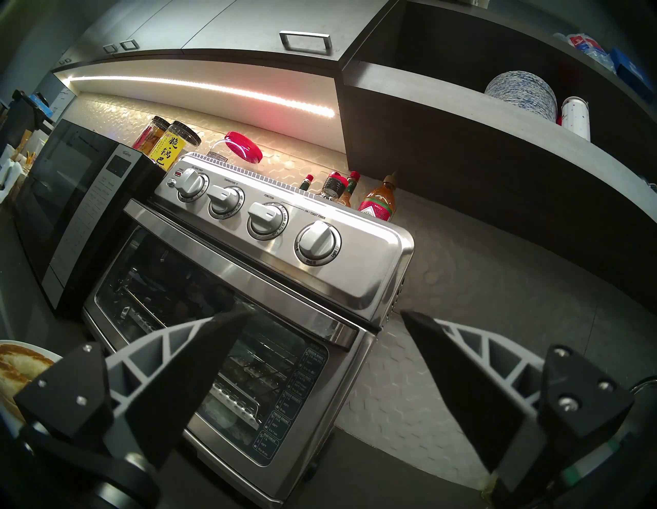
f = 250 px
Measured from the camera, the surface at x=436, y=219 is 62.7 cm away.
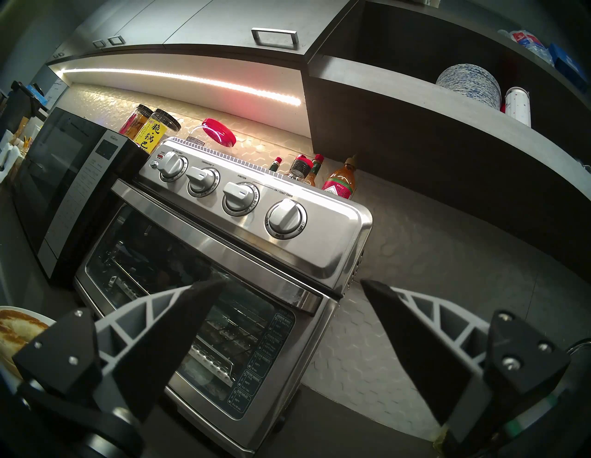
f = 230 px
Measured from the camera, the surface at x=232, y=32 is 47.7 cm away.
